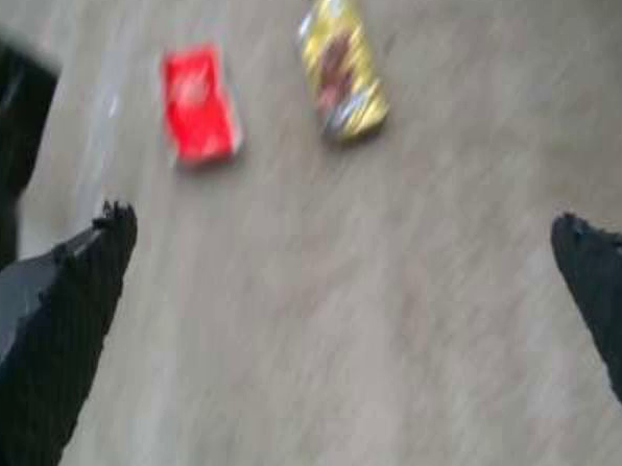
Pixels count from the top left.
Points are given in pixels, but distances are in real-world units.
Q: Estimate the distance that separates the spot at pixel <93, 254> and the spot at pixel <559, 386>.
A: 40.7 centimetres.
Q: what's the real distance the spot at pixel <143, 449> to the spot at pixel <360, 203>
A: 28.0 centimetres.
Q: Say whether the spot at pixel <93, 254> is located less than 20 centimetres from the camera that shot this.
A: Yes.
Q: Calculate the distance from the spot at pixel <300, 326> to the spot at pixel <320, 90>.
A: 22.8 centimetres.
